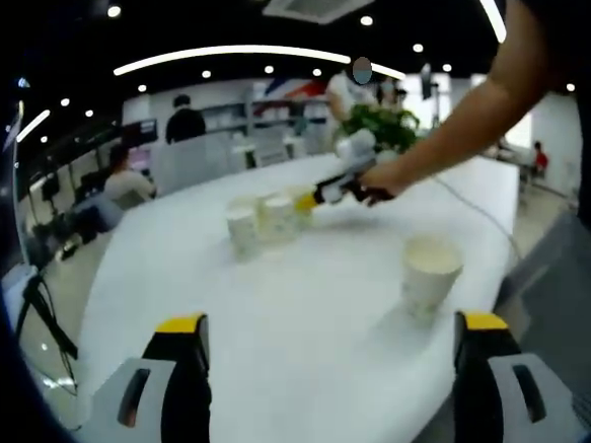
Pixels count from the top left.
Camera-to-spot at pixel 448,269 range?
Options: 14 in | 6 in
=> 6 in
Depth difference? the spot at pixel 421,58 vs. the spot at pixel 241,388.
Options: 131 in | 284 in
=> 131 in
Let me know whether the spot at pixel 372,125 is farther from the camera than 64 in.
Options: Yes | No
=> No
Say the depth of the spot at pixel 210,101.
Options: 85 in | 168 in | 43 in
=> 168 in
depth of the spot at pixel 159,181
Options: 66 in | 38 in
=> 38 in
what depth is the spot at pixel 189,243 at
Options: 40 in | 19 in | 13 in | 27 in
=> 19 in
